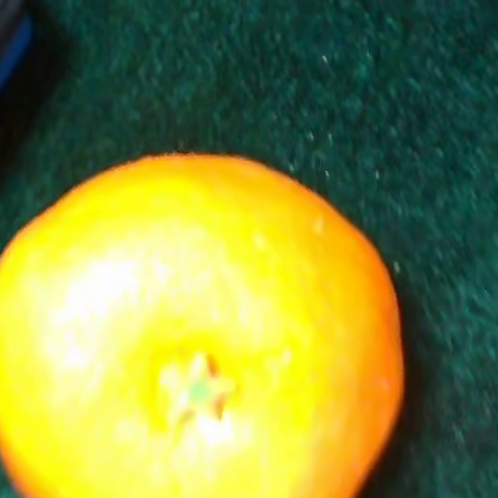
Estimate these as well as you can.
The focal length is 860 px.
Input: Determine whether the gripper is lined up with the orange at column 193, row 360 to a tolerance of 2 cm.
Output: yes
